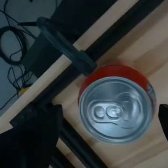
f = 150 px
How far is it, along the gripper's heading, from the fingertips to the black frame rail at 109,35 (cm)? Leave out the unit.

11.2

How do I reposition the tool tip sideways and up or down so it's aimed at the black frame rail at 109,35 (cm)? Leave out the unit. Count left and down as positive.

[-0.8, -4.9]

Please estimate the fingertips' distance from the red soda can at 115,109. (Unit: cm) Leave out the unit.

0.5

